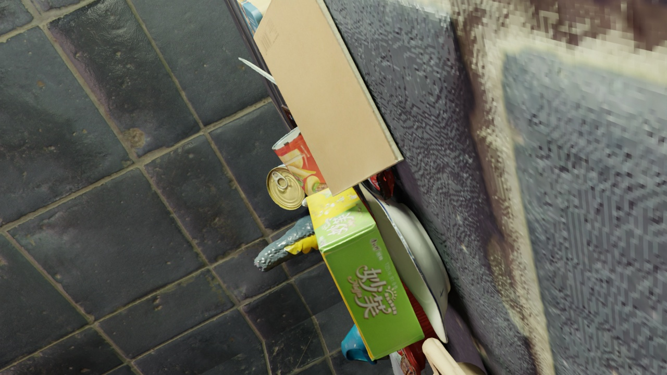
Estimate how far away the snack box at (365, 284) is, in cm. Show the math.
Opposite edges: (323, 190), (399, 349)
Real size across the view ≈ 22.8 cm
Size in pixels = √((399 − 323)² + (349 − 190)²) = 176 px
Focal length ≈ 480 px
Distance from the camera = focal length × real size ÷ size in pixels = 480 × 22.8 ÷ 176 = 62.2 cm
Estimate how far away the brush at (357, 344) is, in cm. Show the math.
Opposite edges: (352, 325), (376, 363)
Real size across the view ≈ 7.3 cm
Size in pixels = √((376 − 352)² + (363 − 325)²) = 45 px
Distance from the camera = focal length × real size ÷ size in pixels = 480 × 7.3 ÷ 45 = 77.9 cm
